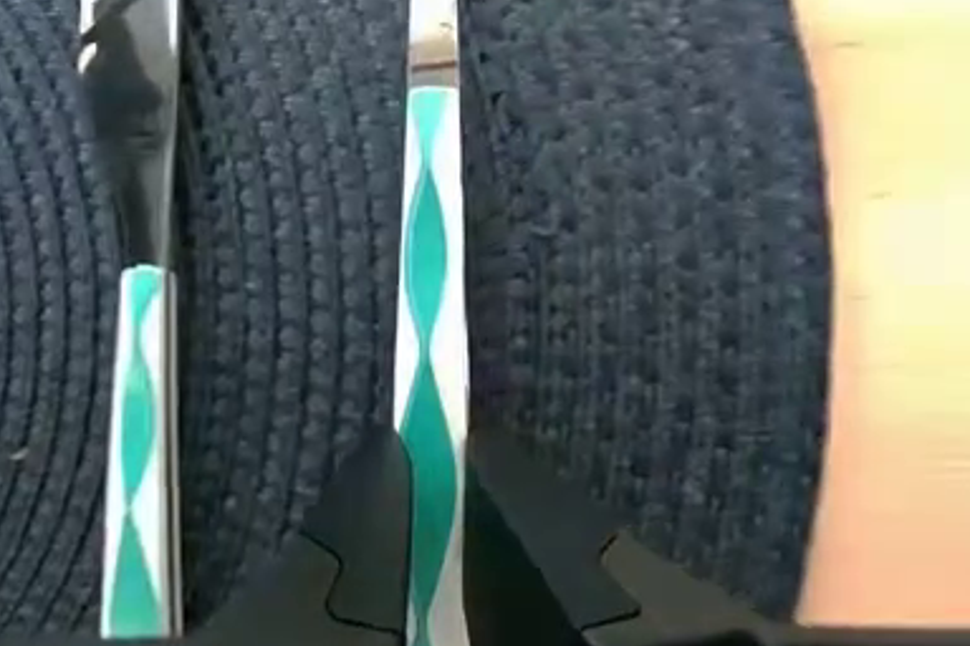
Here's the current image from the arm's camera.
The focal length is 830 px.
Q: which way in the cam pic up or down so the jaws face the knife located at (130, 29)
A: Aiming the end effector at the knife located at (130, 29) requires, in the camera image, a move up.
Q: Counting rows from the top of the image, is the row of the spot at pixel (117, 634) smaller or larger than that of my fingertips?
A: The row number is larger for the spot at pixel (117, 634).
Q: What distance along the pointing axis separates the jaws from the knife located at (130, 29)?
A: In the pointing direction, the distance still to close between the jaws and the knife located at (130, 29) is 1.7 in.
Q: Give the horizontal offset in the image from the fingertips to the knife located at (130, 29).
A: Lining my fingers up with the knife located at (130, 29) takes a sideways move of 1.9 in to the left.
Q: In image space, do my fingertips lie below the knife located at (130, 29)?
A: Yes.
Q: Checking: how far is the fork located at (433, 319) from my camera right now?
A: The range from the camera to the fork located at (433, 319) is 4.6 in.
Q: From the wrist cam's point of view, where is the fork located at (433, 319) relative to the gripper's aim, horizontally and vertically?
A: The gripper is lined up with the fork located at (433, 319) once it moves 0.1 in to the left and 0.7 in up.
